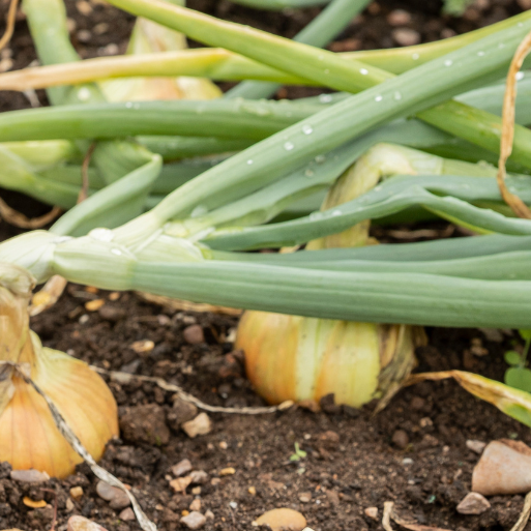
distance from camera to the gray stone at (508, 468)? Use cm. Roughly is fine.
74 cm
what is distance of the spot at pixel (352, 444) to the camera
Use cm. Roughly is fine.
76 cm
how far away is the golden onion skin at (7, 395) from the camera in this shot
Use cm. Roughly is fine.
73 cm
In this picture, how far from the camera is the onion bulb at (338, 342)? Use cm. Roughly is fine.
76 cm
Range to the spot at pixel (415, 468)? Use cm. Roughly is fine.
75 cm
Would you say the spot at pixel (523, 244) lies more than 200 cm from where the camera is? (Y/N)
N
